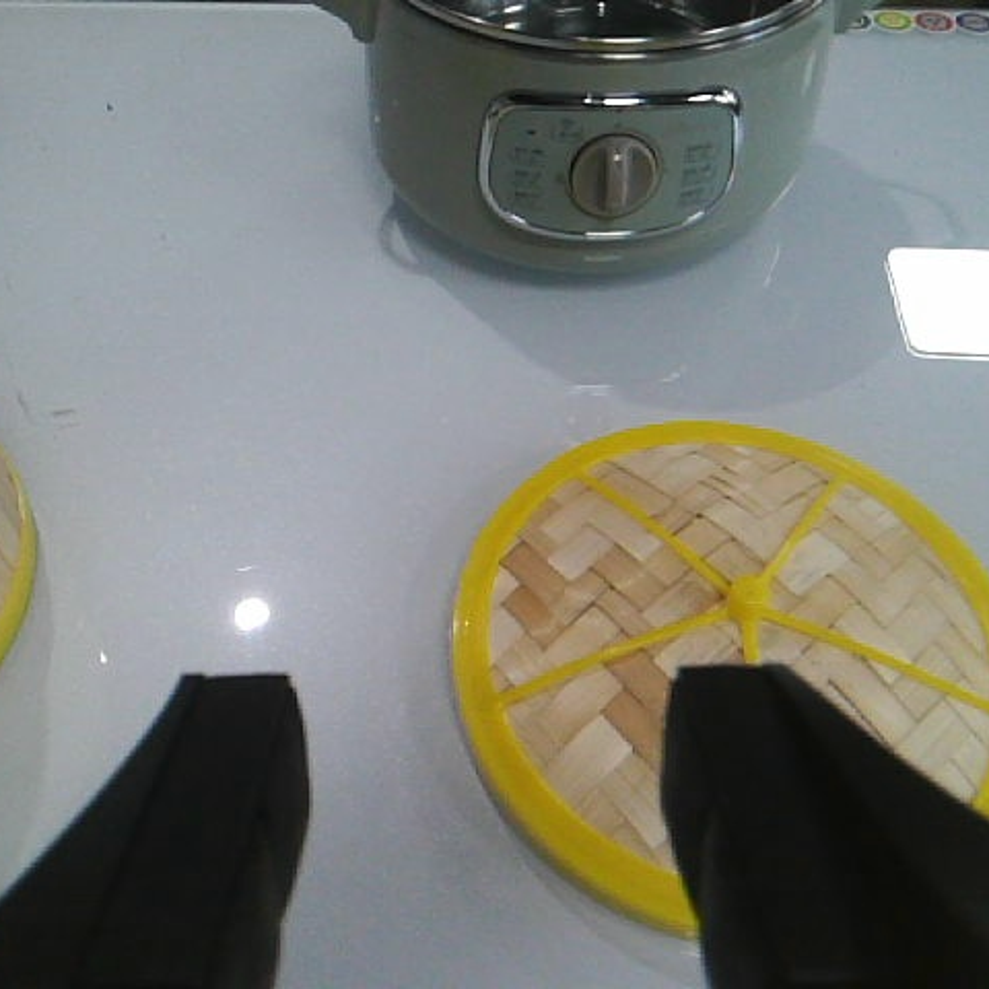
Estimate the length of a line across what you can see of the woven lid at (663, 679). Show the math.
True size ≈ 22.0 cm
Opposite edges: (472, 746), (982, 568)
Size in the image = √((982 - 472)² + (746 - 568)²) = 540 px
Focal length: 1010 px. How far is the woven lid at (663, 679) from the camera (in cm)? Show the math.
Distance = focal length × true size / size in the image = 1010 × 22.0 / 540 = 41.1 cm
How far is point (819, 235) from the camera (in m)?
0.576
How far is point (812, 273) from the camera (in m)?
0.557
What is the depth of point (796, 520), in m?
0.417
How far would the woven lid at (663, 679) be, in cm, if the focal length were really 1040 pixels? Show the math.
Distance = focal length × true size / size in the image = 1040 × 22.0 / 540 = 42.4 cm
